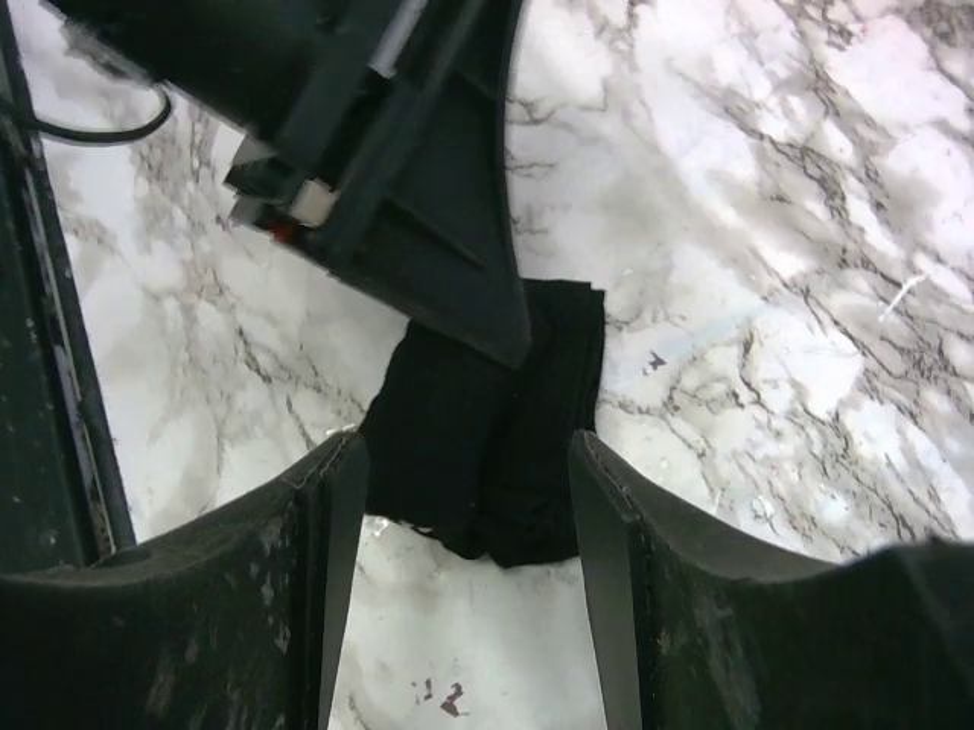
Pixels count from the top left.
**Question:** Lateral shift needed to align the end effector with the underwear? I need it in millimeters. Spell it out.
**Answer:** Right: five millimetres.

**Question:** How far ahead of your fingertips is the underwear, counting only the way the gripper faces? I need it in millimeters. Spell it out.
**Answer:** Twenty-eight millimetres.

